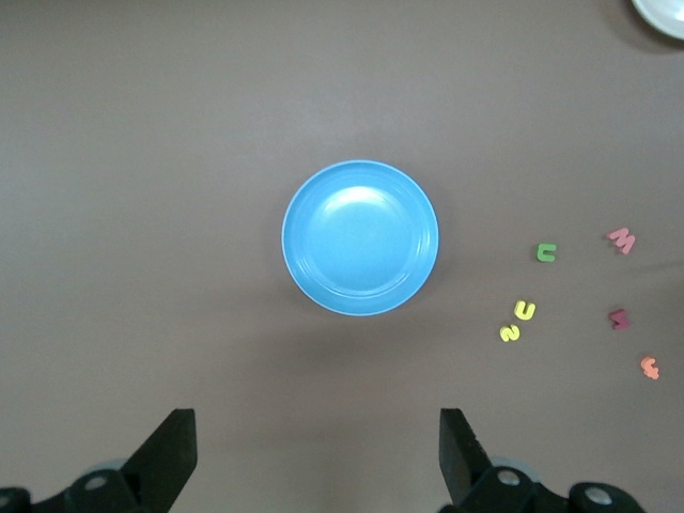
With respect to the gripper, is the blue plate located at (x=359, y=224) located on the left or on the right?
right
How far is the blue plate in front of your fingers, counting only the direction they point?
38.2 centimeters
